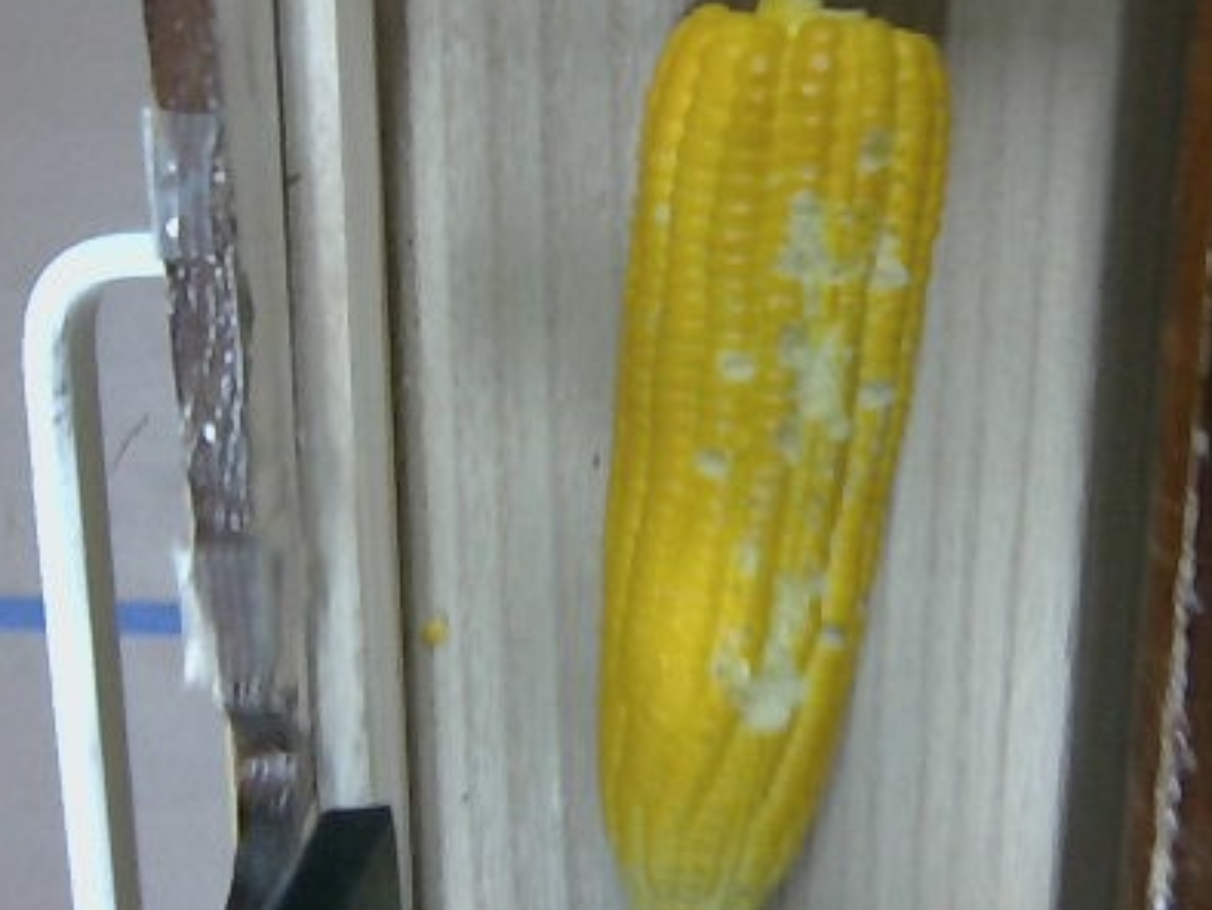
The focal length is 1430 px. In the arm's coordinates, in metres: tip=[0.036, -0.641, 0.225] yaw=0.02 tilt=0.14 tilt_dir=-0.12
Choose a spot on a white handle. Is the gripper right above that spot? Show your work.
White handle: at (59, 336)
Where the gripper would land: (731, 618)
Gap right in the image ≈ -0.106 m
Gap up in the image ≈ 0.048 m
Image right, in the arm's axes = (cos(yaw), sin(yaw)) = (cos(0.02), sin(0.02)) = (1.000, 0.020)
Image up, in the arm's axes = (-sin(yaw), cos(yaw)) = (-0.020, 1.000)
Move = gap right × image right + gap up × image up = -0.106 × (1.000, 0.020) + 0.048 × (-0.020, 1.000) = (-0.107, 0.046) m
Target = tip + move = (0.036, -0.641) + (-0.107, 0.046) = (-0.071, -0.595) m
Distance to move = √((-0.107)² + 0.046²) = 0.116 m
Lined up (within 0.02 m)? 0.116 ≥ 0.02, so no
